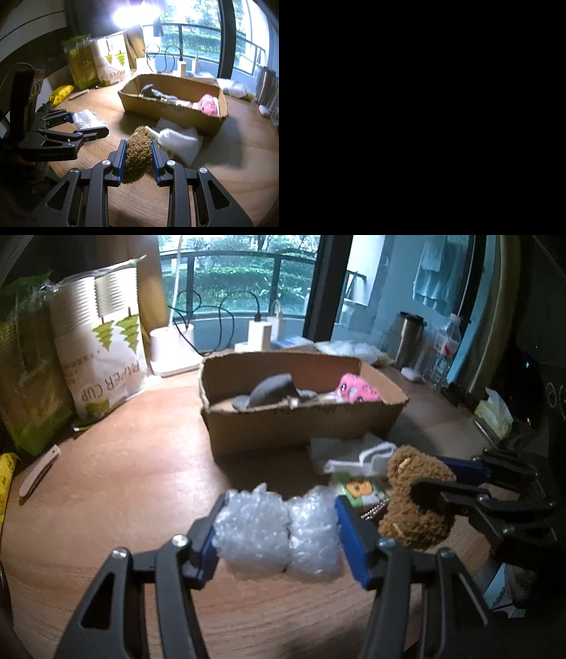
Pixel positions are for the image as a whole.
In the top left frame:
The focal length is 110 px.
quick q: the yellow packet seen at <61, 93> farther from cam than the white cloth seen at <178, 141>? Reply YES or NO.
YES

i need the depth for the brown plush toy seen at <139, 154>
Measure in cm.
Looks like 10.5 centimetres.

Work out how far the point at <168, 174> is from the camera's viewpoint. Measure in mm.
It's 69 millimetres away.

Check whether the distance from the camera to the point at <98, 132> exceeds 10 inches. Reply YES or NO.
NO

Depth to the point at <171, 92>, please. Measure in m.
Estimated at 0.321 metres.

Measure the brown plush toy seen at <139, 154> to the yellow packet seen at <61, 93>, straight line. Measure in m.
Straight line: 0.472 metres.

